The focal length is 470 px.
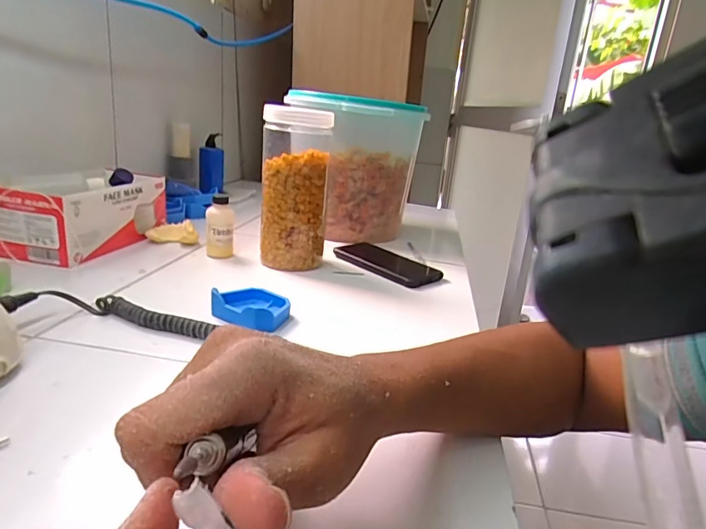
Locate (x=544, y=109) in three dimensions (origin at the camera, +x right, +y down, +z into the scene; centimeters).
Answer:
(55.2, -44.5, 130.5)

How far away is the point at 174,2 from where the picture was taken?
3.006 feet

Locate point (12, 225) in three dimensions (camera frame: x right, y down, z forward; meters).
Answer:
(-0.399, -0.045, 0.581)

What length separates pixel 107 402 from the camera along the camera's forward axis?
0.35 metres

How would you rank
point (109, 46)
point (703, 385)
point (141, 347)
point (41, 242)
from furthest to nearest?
point (109, 46), point (41, 242), point (141, 347), point (703, 385)

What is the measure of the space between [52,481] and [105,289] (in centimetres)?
31.6

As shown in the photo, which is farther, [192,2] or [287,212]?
[192,2]

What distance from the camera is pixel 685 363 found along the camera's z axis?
11.74 inches

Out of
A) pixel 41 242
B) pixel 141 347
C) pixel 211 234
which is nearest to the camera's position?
pixel 141 347

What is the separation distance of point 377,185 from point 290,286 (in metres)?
0.26

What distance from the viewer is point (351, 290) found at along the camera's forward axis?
62.0cm

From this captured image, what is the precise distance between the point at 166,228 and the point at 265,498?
64.4 cm

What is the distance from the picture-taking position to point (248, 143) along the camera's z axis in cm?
127.8

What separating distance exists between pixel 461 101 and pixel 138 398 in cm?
195.1

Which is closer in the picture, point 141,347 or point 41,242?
point 141,347

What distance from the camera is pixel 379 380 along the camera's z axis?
0.815 feet

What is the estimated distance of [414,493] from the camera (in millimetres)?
286

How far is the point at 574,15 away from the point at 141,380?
4.891 ft

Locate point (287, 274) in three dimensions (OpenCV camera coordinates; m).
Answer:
(-0.087, 0.014, 0.641)

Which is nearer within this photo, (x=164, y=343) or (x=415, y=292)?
(x=164, y=343)

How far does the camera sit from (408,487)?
28.9cm

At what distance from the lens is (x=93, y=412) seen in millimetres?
340

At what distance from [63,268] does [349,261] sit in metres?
0.36
